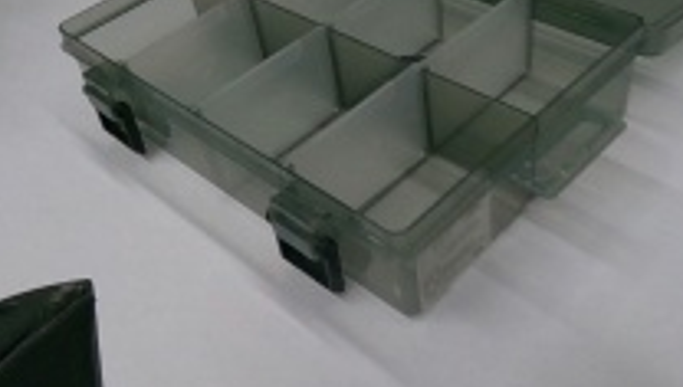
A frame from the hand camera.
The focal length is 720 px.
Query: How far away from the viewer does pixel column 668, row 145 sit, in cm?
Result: Pixel column 668, row 145 sits 25.8 cm from the camera.
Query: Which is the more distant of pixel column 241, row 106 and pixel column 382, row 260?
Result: Between pixel column 241, row 106 and pixel column 382, row 260, the greater distance from the camera belongs to pixel column 241, row 106.
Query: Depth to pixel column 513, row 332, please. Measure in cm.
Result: Pixel column 513, row 332 is at a depth of 21.3 cm.
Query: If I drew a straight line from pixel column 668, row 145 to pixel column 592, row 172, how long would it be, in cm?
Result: The estimated distance from pixel column 592, row 172 to pixel column 668, row 145 is 3.1 cm.
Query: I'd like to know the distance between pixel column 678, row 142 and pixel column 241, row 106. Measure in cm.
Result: The segment joining pixel column 678, row 142 and pixel column 241, row 106 has a length of 16.0 cm.
